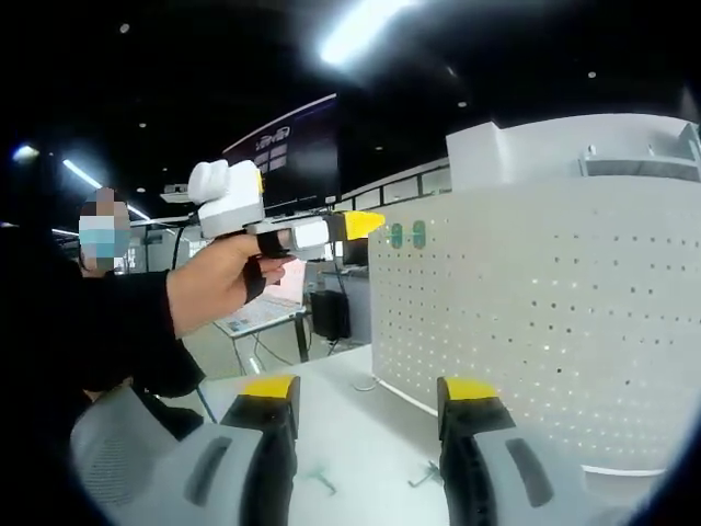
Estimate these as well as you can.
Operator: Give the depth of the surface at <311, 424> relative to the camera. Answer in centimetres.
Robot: 33.1 cm
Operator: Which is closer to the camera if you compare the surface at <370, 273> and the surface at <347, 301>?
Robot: The surface at <370, 273>
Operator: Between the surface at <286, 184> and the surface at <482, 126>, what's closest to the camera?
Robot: The surface at <286, 184>
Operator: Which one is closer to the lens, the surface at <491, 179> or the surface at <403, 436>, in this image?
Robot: The surface at <403, 436>
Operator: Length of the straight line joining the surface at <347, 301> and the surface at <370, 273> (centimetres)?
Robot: 225.3 cm
